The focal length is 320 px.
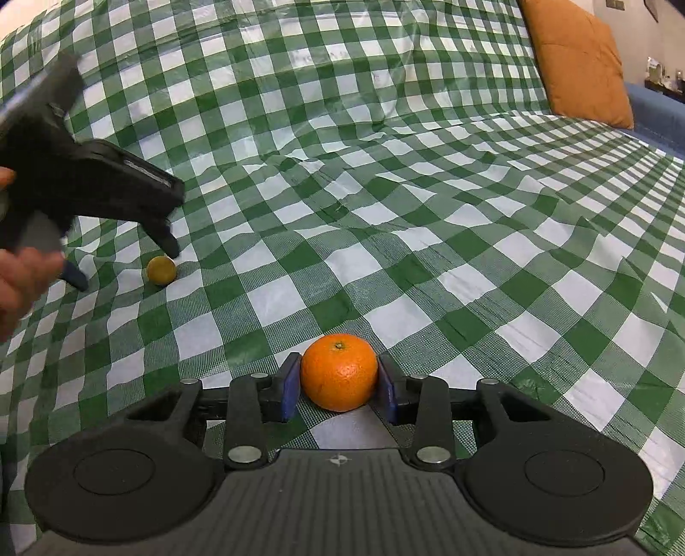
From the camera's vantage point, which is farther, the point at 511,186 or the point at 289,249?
the point at 511,186

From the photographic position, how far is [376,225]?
262 millimetres

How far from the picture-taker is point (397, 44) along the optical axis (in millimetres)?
415

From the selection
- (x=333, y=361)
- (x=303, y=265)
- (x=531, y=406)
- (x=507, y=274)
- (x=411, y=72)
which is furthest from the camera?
(x=411, y=72)

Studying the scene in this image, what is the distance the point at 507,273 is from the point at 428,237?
68 mm

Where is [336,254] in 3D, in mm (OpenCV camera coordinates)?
(-3, -24, 238)

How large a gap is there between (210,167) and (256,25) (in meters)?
0.228

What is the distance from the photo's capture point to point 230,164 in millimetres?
389

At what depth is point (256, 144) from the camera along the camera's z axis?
1.325 feet

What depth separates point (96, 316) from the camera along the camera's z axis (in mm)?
226

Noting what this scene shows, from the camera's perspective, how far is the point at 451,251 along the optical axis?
8.86 inches

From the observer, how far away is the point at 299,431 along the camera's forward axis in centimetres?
14.2

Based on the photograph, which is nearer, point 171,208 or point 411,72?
point 171,208

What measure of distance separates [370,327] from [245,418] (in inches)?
4.79

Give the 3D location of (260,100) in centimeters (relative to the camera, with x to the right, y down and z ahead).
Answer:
(-11.2, -26.1, 38.4)

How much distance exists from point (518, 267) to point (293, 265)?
166 millimetres

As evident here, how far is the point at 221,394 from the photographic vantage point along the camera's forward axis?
9.0 cm

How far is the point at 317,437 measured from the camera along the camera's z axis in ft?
0.452

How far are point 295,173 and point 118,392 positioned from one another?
29.0 centimetres

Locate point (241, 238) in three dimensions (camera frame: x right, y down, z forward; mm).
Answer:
(-90, -44, 280)

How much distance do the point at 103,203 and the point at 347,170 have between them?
0.859ft

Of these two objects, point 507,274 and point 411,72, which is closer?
point 507,274

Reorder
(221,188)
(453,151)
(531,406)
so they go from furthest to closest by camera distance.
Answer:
1. (453,151)
2. (221,188)
3. (531,406)
